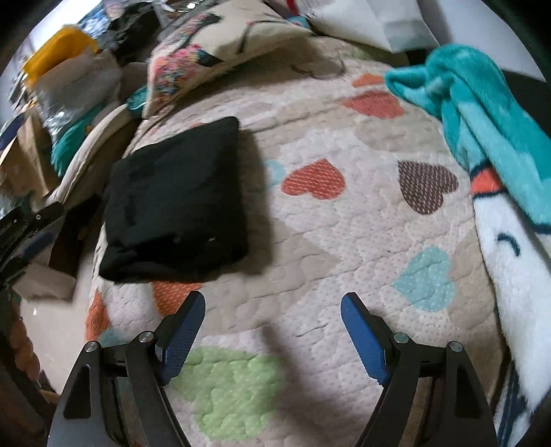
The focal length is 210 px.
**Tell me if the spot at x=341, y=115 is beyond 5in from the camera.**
yes

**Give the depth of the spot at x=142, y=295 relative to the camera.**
18.2cm

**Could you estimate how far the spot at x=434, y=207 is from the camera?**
15.6cm

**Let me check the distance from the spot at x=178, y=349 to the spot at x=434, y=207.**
22.4cm

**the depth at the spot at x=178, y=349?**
7.8cm

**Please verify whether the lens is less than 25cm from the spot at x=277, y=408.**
yes

